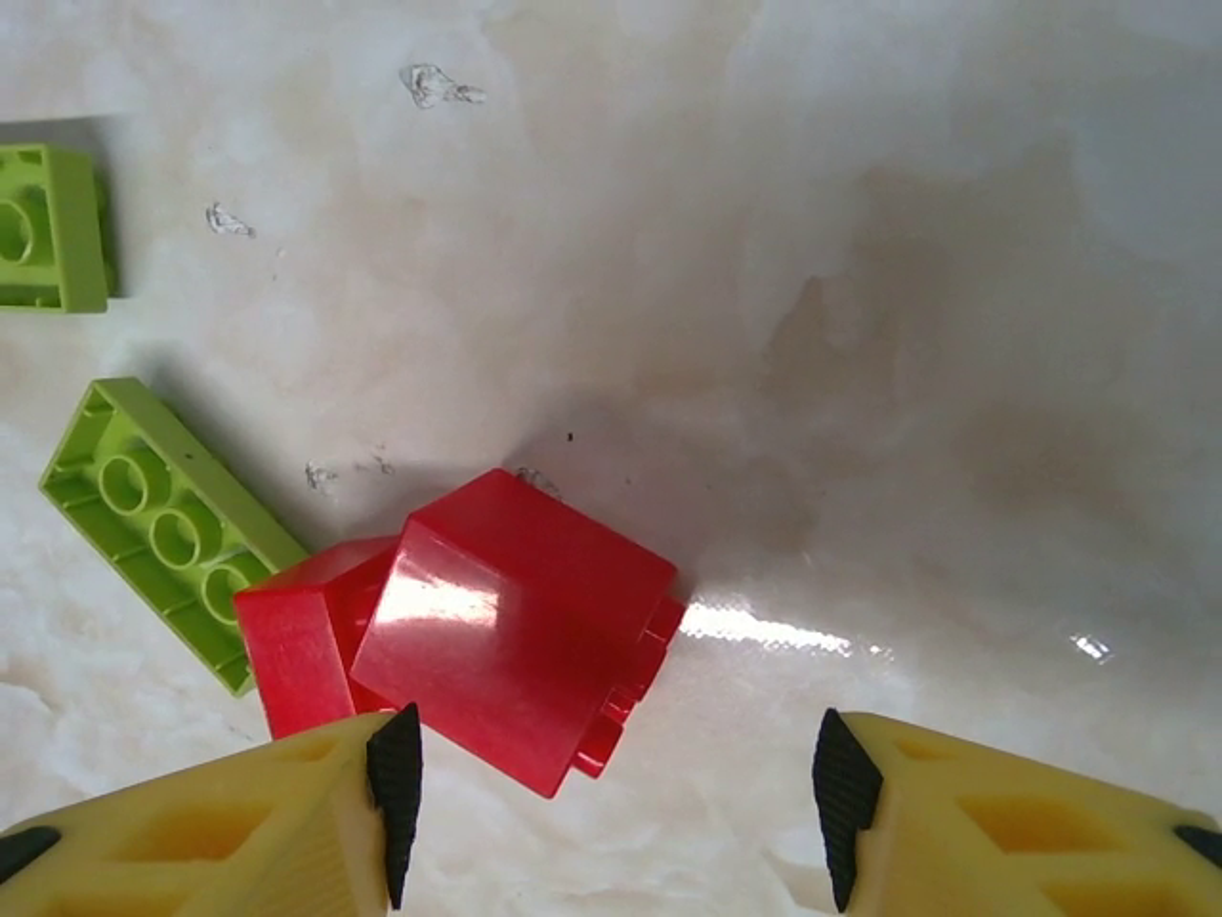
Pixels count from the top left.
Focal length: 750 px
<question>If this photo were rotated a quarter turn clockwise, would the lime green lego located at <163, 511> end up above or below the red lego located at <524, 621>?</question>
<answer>above</answer>
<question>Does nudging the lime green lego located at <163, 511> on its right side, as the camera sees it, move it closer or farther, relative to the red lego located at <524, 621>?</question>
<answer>farther</answer>
